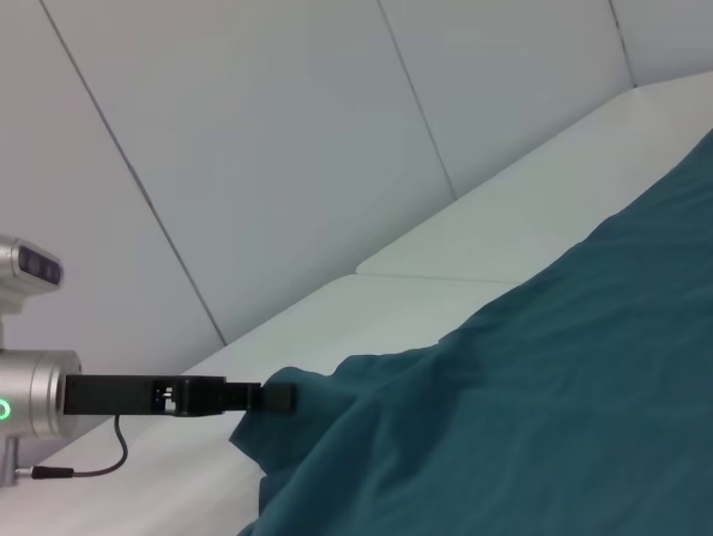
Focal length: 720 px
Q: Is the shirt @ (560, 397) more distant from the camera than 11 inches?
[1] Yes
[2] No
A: 1
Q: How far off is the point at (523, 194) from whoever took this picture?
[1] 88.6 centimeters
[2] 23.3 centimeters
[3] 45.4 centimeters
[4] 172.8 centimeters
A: 1
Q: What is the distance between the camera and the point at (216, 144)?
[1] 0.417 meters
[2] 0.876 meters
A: 2
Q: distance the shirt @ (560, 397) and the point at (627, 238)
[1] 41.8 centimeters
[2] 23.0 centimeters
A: 2
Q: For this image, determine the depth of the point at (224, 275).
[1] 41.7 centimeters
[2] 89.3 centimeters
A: 2
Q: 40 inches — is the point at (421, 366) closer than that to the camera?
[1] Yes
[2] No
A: 1
